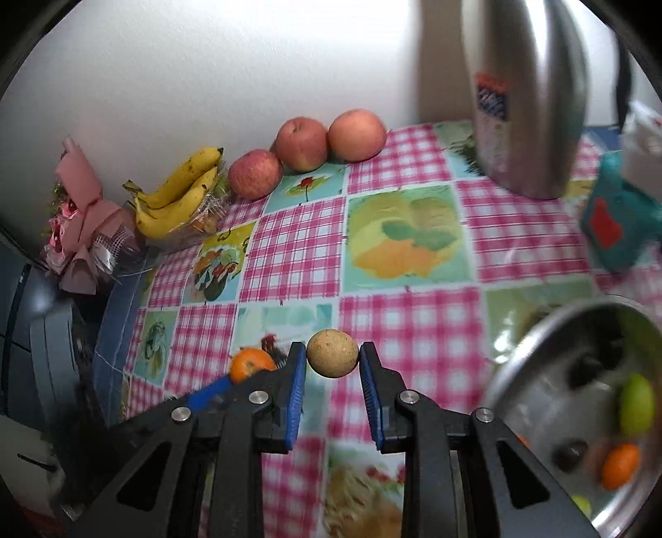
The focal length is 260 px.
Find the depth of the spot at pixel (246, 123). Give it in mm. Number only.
317

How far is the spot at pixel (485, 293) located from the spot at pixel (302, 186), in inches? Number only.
10.2

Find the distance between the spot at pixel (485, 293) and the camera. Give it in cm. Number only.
17.5

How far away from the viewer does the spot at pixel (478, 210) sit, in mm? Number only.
205

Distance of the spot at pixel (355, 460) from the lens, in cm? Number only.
16.2

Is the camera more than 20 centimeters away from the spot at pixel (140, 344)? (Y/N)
Y

